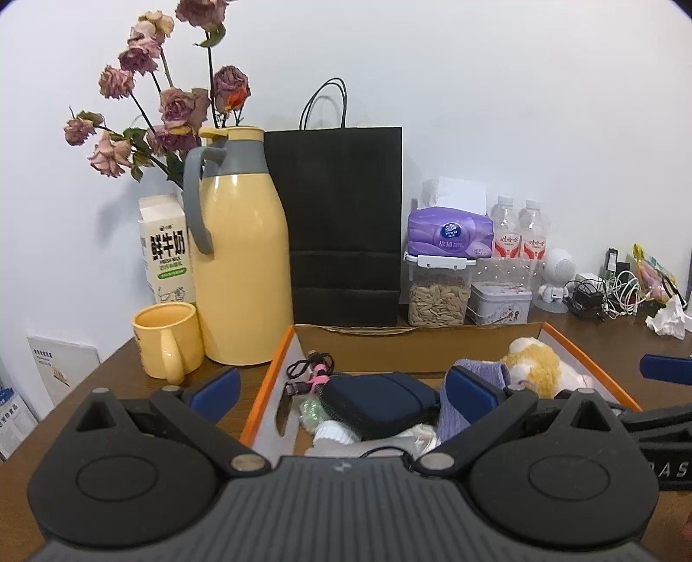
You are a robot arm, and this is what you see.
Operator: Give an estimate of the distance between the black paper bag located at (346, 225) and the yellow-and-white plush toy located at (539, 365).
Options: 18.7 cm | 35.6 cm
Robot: 35.6 cm
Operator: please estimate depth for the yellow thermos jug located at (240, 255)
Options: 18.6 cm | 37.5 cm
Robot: 37.5 cm
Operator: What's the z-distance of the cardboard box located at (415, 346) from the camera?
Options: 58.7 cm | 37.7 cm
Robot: 37.7 cm
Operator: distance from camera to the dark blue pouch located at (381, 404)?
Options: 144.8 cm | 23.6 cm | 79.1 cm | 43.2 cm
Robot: 23.6 cm
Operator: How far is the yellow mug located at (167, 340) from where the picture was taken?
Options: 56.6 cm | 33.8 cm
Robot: 33.8 cm
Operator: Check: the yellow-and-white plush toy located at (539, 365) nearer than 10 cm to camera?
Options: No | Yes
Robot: No
